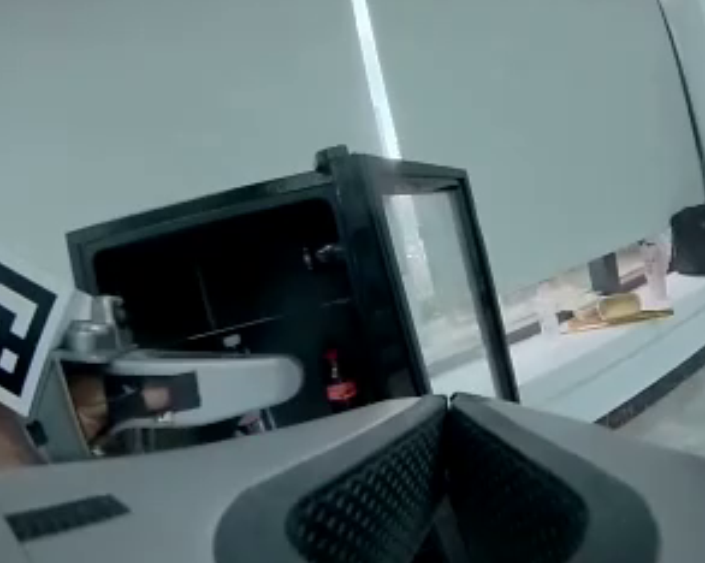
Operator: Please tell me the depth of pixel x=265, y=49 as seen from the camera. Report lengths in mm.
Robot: 1079 mm.
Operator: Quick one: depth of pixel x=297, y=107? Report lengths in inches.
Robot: 43.9 in.
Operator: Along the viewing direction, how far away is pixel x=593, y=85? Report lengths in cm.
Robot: 117.6 cm.
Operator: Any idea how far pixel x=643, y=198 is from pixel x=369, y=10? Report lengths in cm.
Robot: 143.7 cm.
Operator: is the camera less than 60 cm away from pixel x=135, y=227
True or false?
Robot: True.
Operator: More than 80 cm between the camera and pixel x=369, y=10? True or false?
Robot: True.
